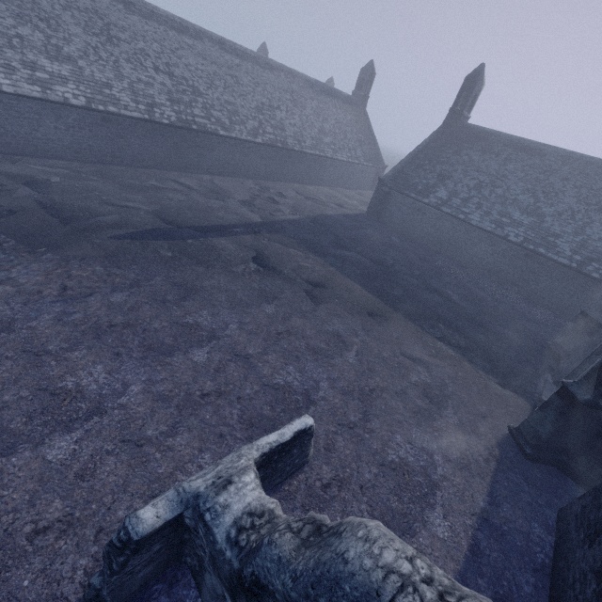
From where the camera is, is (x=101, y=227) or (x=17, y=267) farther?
(x=101, y=227)

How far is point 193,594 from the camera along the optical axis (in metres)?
4.36

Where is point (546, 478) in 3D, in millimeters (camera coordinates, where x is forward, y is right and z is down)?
(7980, 6522, 4701)

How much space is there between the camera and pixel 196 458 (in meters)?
5.89

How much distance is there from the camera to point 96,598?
382 centimetres

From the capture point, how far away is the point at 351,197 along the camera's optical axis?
32.0 m

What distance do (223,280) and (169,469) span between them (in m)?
7.05

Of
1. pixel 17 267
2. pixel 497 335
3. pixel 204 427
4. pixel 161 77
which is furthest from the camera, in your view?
pixel 161 77

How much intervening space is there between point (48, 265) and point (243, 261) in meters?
6.59

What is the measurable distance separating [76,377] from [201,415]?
2.83 metres

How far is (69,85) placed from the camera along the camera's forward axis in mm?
16312

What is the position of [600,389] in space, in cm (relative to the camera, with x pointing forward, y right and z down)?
(700, 697, 207)

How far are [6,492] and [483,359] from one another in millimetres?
14002

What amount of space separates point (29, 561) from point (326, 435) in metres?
5.30

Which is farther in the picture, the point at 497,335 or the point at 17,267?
the point at 497,335

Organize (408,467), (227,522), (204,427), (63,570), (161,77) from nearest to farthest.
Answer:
(227,522) < (63,570) < (204,427) < (408,467) < (161,77)

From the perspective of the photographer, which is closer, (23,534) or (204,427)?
(23,534)

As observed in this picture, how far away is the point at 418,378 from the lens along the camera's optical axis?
32.5ft

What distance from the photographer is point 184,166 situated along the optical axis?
22.2m

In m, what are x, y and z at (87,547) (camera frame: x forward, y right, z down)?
(4.43, -3.15, 3.64)

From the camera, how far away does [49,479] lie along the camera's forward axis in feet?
16.3

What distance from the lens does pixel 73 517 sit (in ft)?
15.3

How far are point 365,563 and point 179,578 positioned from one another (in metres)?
3.86
